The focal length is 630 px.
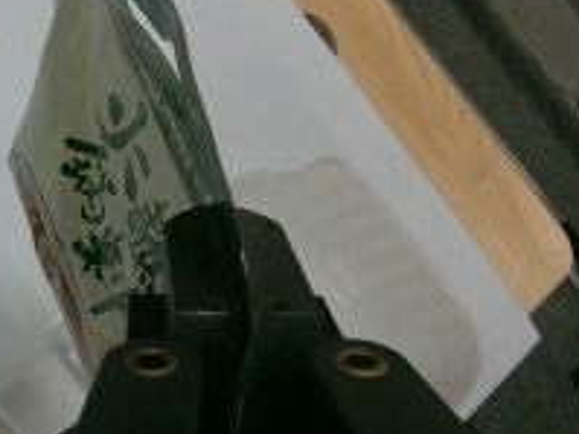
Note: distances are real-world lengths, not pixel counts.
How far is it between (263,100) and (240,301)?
0.337 metres

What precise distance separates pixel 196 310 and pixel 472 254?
0.394 meters

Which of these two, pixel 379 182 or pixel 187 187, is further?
pixel 379 182

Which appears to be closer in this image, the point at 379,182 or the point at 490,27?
the point at 379,182

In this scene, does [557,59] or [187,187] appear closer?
[187,187]

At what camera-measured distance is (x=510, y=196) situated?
50.7cm

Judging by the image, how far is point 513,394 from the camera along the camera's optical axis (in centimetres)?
126.9

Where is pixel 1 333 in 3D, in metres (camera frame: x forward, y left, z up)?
(0.305, 0.148, -0.061)

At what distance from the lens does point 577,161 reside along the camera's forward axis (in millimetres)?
1448

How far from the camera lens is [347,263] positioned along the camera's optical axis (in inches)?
13.95

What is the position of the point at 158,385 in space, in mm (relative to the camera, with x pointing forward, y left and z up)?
(66, 14, -18)

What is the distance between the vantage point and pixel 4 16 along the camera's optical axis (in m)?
0.351

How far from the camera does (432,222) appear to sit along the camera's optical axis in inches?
17.47

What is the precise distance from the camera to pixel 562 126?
145.6 cm

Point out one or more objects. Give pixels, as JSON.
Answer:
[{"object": "pouch", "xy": [120, 179]}]

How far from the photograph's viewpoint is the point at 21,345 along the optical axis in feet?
1.011

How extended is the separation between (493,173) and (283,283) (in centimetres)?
44.5

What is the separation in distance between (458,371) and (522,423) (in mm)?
1043
